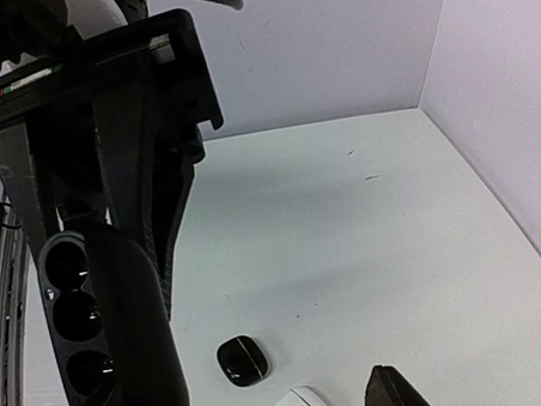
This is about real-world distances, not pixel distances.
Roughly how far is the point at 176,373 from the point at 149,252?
4.1 centimetres

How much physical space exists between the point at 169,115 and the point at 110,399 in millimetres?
108

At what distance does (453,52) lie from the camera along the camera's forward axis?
2.083 feet

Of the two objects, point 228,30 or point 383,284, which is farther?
point 228,30

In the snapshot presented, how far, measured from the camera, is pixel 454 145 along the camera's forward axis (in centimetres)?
69.8

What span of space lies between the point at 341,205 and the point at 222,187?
175 millimetres

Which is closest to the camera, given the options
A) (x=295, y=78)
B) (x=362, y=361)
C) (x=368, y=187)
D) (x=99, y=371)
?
(x=99, y=371)

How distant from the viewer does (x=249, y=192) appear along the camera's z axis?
1.946 feet

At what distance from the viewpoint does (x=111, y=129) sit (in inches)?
4.85

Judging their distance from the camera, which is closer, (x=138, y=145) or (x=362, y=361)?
(x=138, y=145)

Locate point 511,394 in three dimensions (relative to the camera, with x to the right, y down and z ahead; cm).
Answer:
(27.9, 22.2, 38.5)

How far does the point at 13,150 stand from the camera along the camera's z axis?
4.78 inches

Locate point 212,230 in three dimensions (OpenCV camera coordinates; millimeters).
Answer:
(-77, 37, 543)

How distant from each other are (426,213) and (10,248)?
0.60 m

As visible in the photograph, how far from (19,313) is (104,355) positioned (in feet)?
1.47

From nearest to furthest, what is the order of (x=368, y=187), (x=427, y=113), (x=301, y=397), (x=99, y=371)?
1. (x=99, y=371)
2. (x=301, y=397)
3. (x=368, y=187)
4. (x=427, y=113)

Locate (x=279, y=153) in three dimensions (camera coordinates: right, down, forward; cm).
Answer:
(1.4, -7.8, 65.2)

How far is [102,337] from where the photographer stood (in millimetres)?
97

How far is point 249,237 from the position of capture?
537mm

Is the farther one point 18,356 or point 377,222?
point 377,222

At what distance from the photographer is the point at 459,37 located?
0.61 m

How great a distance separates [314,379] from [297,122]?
1.485ft

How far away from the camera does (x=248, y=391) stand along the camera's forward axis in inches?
15.69
